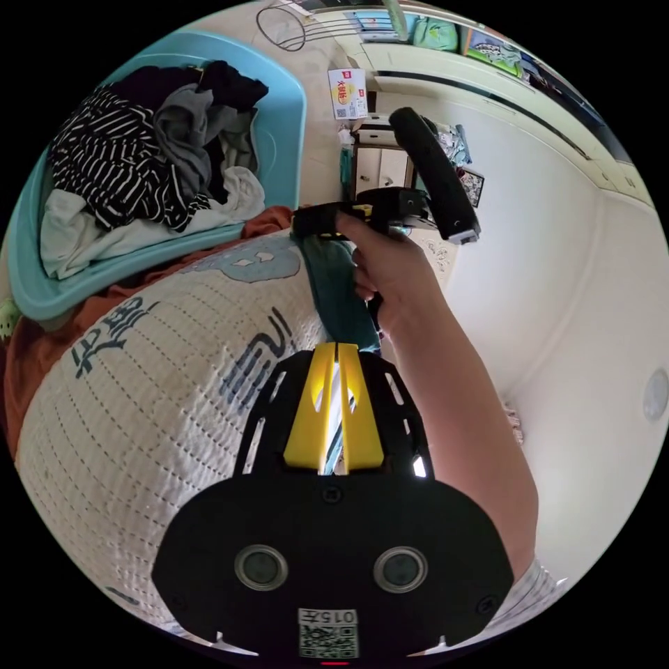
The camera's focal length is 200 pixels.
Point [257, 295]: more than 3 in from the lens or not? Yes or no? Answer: Yes.
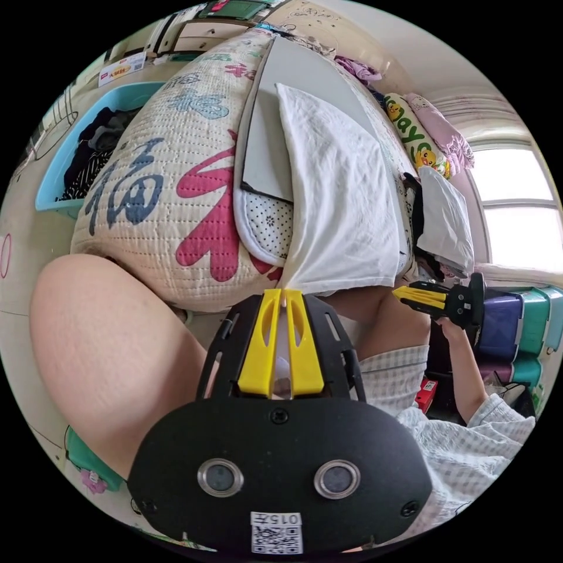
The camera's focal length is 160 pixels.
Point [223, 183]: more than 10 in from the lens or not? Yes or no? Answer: No.
